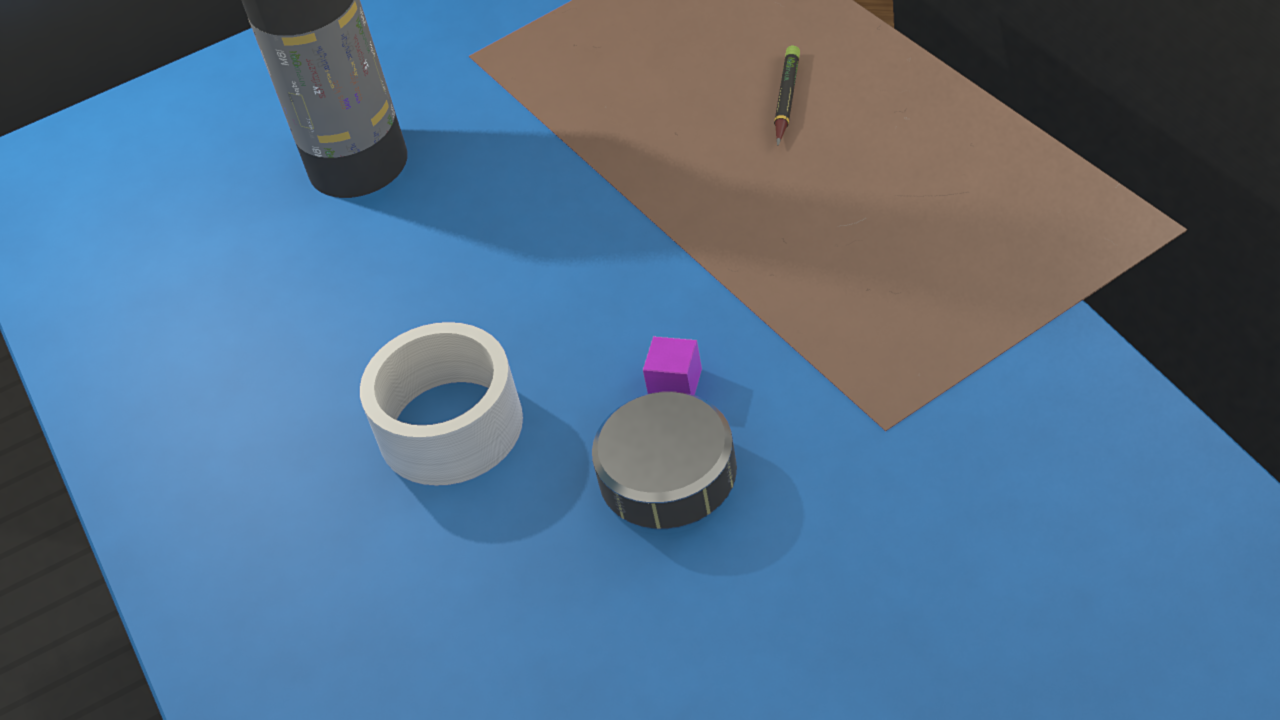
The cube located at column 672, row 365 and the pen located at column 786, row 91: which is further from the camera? the pen
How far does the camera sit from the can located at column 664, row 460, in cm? approx. 106.2 centimetres
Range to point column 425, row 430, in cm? approx. 108.7 centimetres
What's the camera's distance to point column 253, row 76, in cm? approx. 142.5 centimetres
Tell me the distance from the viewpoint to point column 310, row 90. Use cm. approx. 123.6 centimetres
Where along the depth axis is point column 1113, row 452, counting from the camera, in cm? approx. 106.3 centimetres
